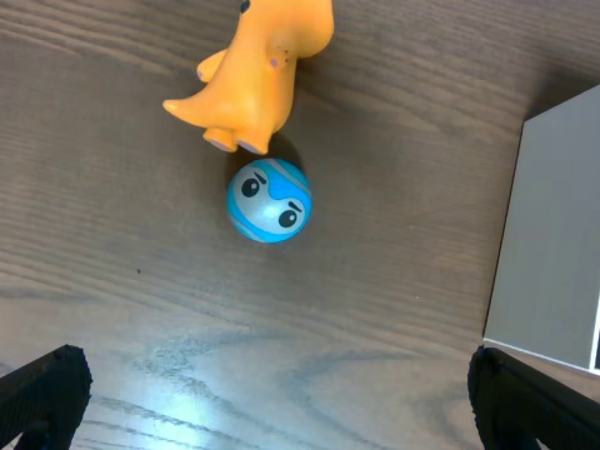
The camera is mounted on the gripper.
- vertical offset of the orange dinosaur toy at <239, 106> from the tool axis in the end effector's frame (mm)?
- up 25 mm
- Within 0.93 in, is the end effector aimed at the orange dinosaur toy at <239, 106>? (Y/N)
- N
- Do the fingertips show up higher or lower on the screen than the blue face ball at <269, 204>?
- lower
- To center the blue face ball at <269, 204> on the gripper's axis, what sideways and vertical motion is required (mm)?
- left 3 mm, down 29 mm
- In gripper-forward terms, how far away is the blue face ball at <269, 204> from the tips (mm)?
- 165 mm
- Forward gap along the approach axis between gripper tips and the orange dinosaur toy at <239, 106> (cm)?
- 19.9 cm
